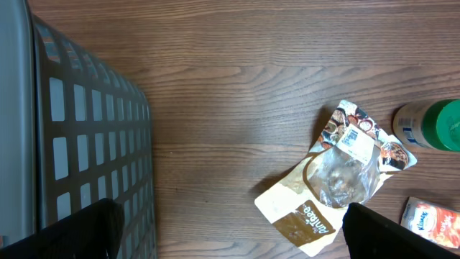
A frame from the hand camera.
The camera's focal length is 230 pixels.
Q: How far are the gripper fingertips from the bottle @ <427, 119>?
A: around 32.2 cm
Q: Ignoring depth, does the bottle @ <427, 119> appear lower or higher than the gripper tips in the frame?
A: higher
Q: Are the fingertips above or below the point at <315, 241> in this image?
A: above
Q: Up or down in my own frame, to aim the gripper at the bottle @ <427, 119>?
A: down
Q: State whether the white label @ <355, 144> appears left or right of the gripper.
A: right
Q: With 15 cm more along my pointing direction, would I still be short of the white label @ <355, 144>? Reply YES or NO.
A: YES
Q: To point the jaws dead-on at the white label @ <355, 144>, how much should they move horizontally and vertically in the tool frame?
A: 17.2 cm right; 8.6 cm down
